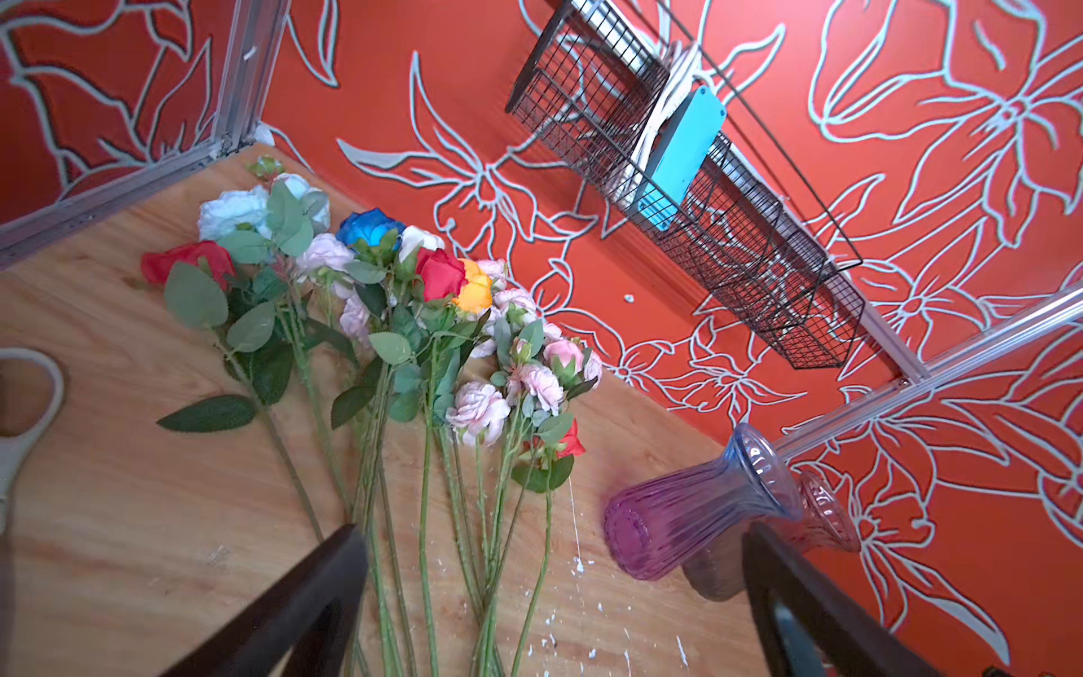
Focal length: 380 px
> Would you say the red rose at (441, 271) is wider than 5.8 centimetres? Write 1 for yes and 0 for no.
0
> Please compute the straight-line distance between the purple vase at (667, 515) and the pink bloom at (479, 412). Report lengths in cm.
24.1 centimetres
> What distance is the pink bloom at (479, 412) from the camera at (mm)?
414 millimetres
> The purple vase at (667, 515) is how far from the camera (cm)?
43.4 centimetres
